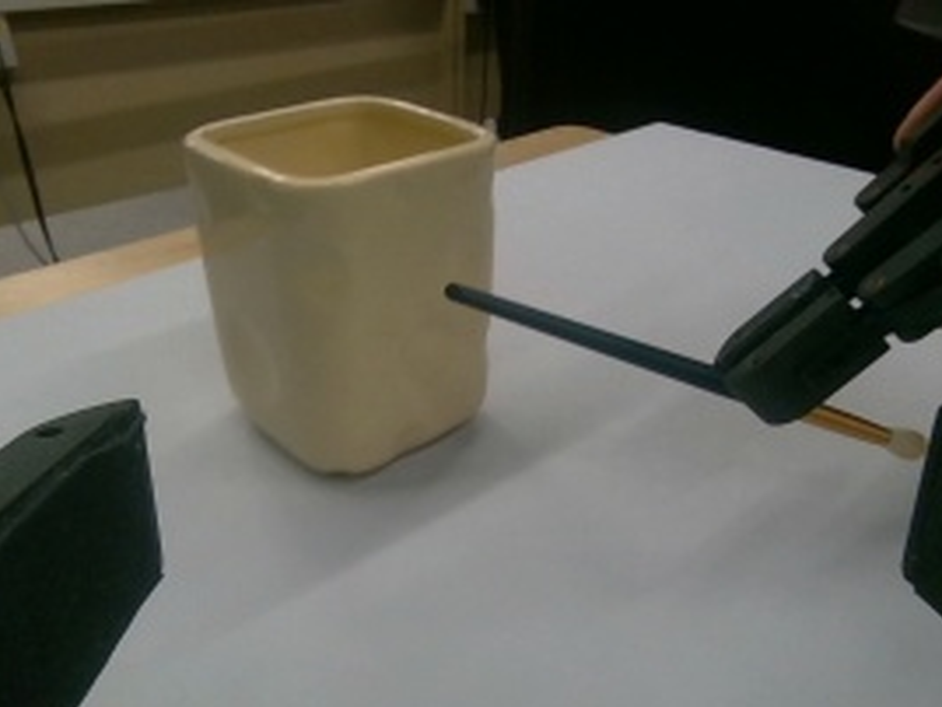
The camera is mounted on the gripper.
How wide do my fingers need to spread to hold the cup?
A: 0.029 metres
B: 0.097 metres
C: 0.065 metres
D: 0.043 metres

B: 0.097 metres

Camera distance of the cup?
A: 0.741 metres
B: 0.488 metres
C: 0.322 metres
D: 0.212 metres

D: 0.212 metres

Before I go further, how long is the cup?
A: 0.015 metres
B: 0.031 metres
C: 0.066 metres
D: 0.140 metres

D: 0.140 metres

